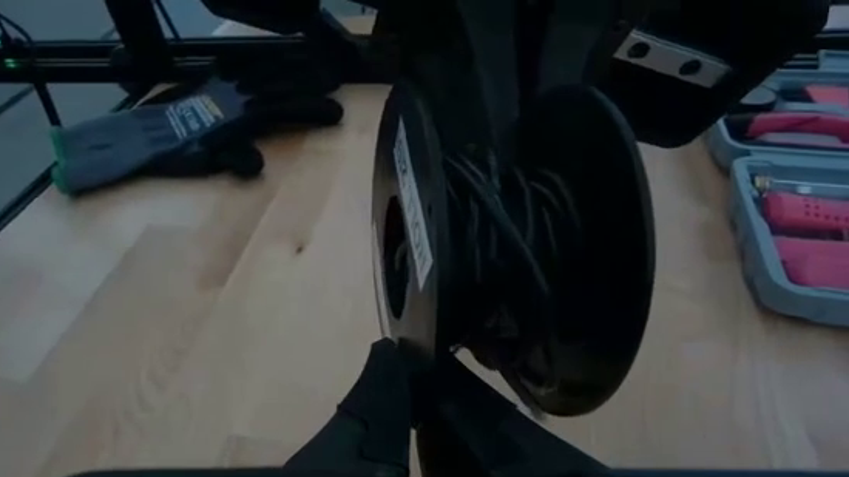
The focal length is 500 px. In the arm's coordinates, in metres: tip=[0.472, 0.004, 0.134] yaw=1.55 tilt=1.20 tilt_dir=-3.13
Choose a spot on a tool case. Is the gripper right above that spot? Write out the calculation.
Tool case: pixel (789, 176)
Spot straight below the gripper: (412, 364)
Offset right in the image ≈ 0.248 m
Offset up in the image ≈ 0.207 m
Image right, in the arm's axes = (cos(yaw), sin(yaw)) = (cos(1.55), sin(1.55)) = (0.021, 1.000)
Image up, in the arm's axes = (-sin(yaw), cos(yaw)) = (-1.000, 0.021)
Move = offset right * image right + offset up * image up = 0.248 * (0.021, 1.000) + 0.207 * (-1.000, 0.021) = (-0.202, 0.252) m
Goal = tip + move = (0.472, 0.004) + (-0.202, 0.252) = (0.270, 0.256) m
Distance to move = sqrt((-0.202)^2 + 0.252^2) = 0.323 m
Lined up (within 0.02 m)? 0.323 >= 0.02, so no
